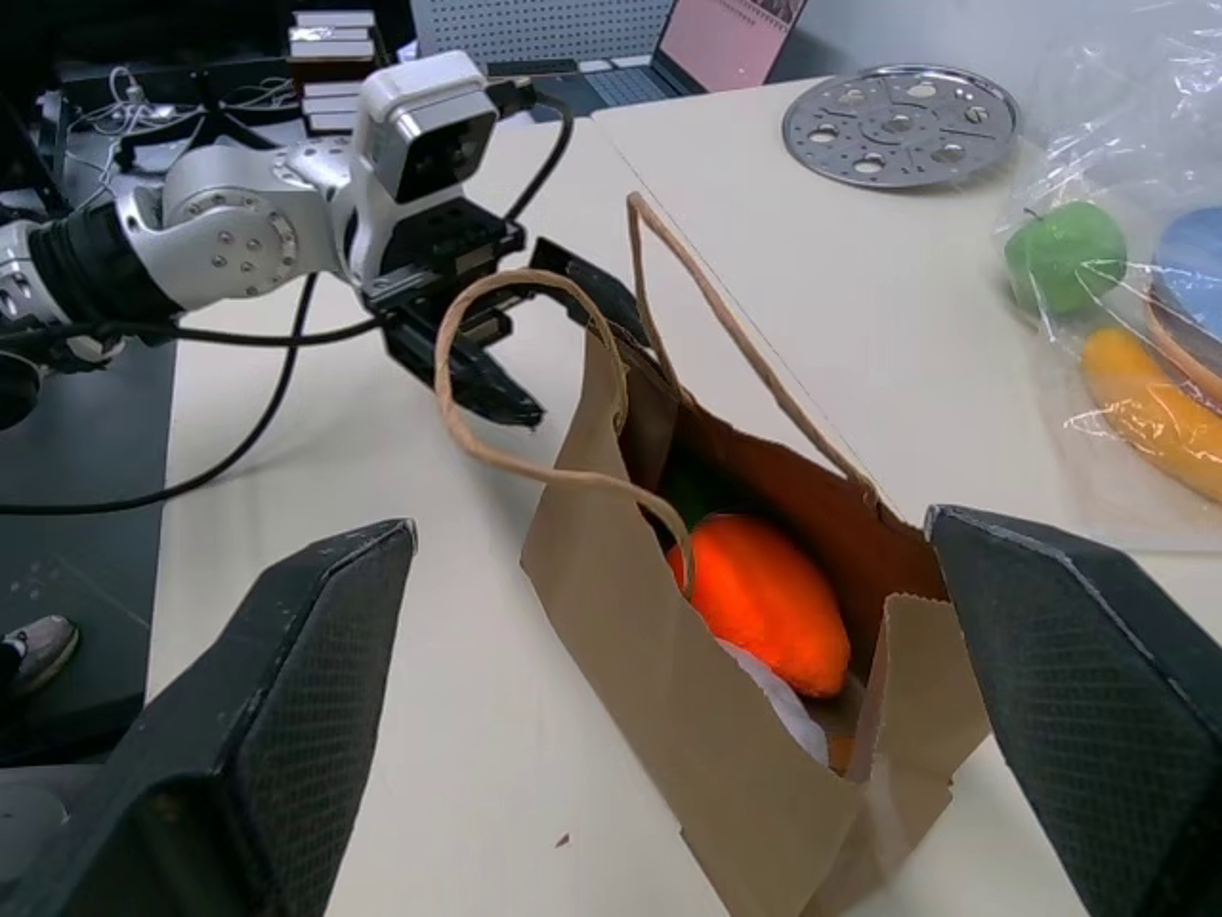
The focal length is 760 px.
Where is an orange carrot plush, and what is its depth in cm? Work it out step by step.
Pixel: (760, 597)
Endpoints: (742, 646), (804, 554)
Size in the image = sqrt((804 - 742)^2 + (646 - 554)^2) = 111 px
Actual size: about 4.6 cm
Depth = focal length * actual size / size in the image = 760 * 4.6 / 111 = 31.5 cm
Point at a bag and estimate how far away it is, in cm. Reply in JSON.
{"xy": [791, 839], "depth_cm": 22.8}
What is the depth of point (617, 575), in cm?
28.9
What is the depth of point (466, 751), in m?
0.324
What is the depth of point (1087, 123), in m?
0.510
